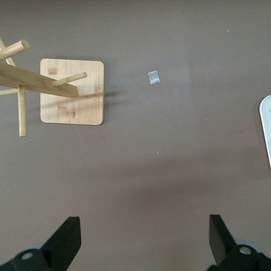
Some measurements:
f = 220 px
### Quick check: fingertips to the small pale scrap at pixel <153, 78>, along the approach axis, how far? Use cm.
Approximately 40.4 centimetres.

